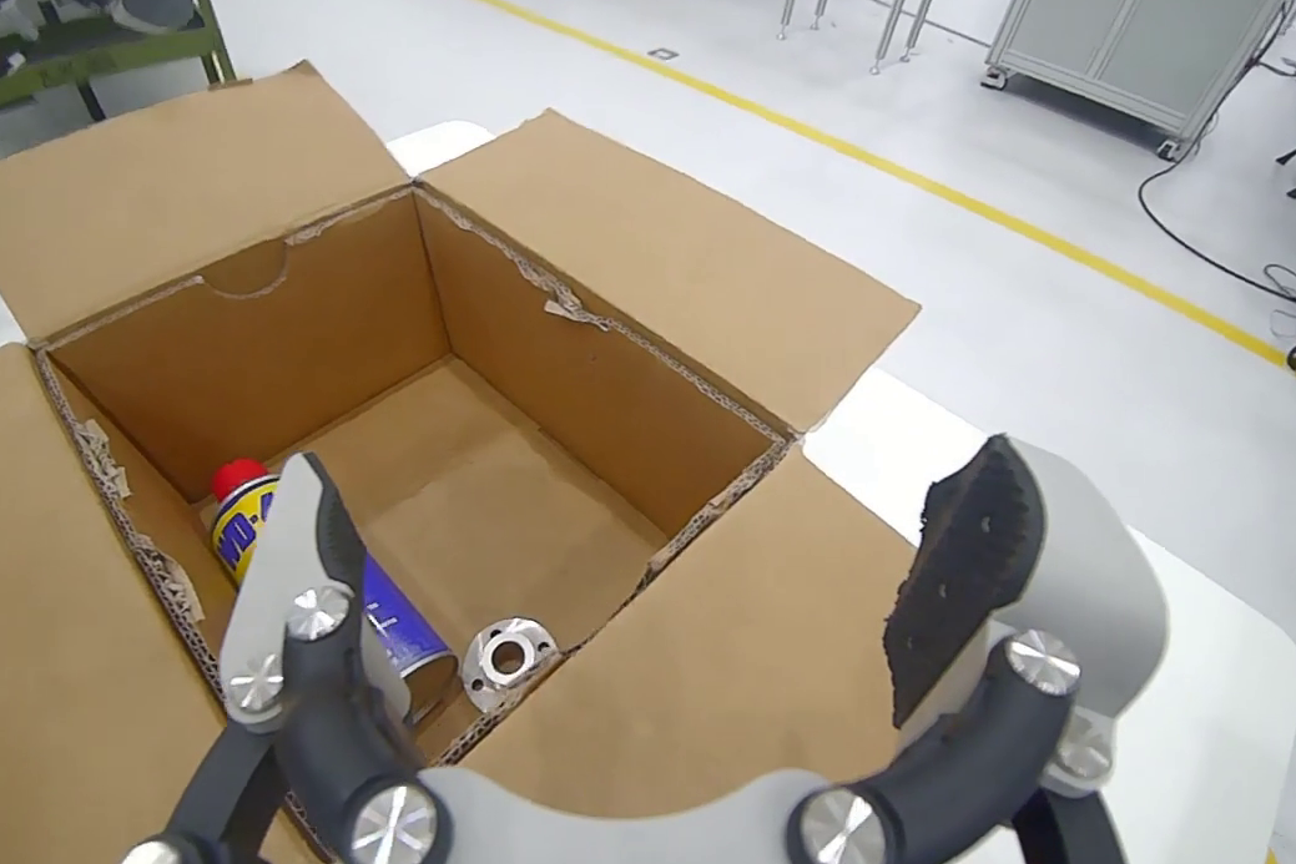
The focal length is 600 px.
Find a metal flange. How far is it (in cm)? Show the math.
Location: (505, 661)
Edges: (467, 694), (537, 622)
Size in the image = √((537 − 467)² + (694 − 622)²) = 100 px
Physical size ≈ 5.3 cm
Distance = focal length × physical size ÷ size in the image = 600 × 5.3 ÷ 100 = 31.8 cm
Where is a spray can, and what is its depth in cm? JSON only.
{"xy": [241, 524], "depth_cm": 31.9}
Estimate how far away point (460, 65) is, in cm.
251.2
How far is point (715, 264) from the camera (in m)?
0.34
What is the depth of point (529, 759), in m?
0.18
